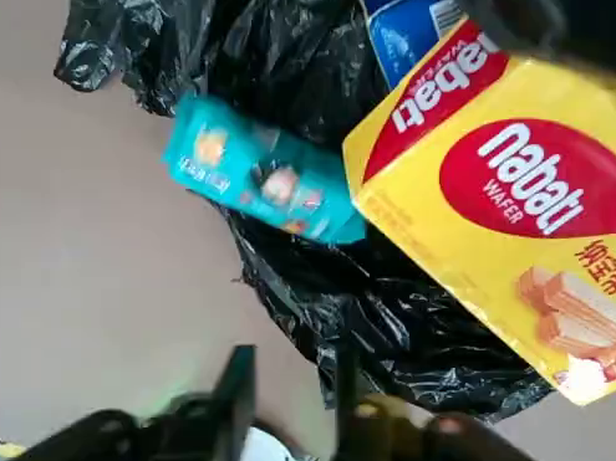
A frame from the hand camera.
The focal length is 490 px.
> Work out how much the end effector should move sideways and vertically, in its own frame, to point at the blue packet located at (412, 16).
40 mm to the right, 120 mm up
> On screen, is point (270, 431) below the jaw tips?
yes
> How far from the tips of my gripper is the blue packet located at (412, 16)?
131 mm
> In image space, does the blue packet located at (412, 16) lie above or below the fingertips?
above
